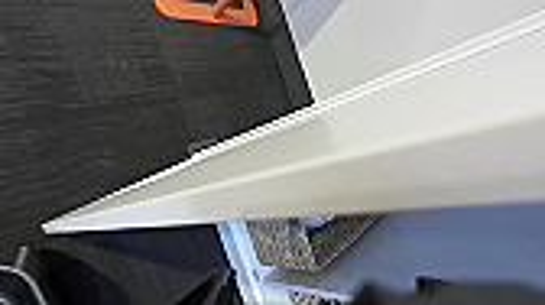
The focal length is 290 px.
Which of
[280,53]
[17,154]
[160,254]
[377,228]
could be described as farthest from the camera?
[280,53]

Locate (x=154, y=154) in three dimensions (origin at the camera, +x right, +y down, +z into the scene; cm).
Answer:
(-29.4, -1.7, 74.9)

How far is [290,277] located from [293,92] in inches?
27.06

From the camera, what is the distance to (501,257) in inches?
22.45

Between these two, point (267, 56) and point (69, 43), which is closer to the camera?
point (69, 43)

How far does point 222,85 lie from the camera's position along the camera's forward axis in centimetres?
94.0

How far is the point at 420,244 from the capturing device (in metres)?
0.719

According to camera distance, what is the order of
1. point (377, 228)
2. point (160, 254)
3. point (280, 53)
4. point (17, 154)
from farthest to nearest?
point (280, 53) → point (377, 228) → point (160, 254) → point (17, 154)

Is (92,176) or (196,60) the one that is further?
(196,60)

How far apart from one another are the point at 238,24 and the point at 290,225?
2.409 ft

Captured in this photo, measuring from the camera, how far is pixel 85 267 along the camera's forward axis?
608 mm

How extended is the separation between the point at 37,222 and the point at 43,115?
0.220 metres

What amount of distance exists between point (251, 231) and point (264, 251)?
0.203ft

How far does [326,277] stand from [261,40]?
860 millimetres

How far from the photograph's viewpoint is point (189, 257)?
763mm

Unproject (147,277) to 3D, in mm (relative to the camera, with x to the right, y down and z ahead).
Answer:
(-285, 275, 685)

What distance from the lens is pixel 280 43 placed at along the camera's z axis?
1.132 metres

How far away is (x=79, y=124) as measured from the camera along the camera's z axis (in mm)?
647

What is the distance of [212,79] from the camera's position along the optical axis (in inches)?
36.14

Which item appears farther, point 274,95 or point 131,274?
point 274,95

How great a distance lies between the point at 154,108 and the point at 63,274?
0.426 meters

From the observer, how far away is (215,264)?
0.809m

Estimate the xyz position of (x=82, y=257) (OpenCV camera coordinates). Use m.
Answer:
(-0.389, 0.204, 0.607)
